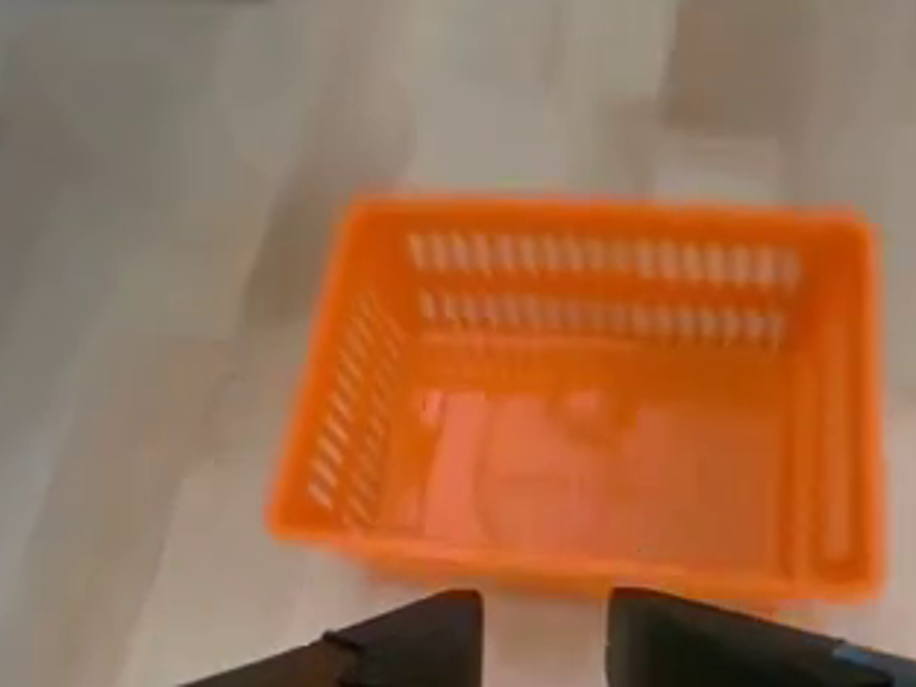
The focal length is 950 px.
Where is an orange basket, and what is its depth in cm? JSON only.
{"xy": [588, 415], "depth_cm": 31.0}
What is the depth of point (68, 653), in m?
0.299
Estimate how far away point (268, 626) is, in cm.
29.4
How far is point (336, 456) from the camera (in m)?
0.279
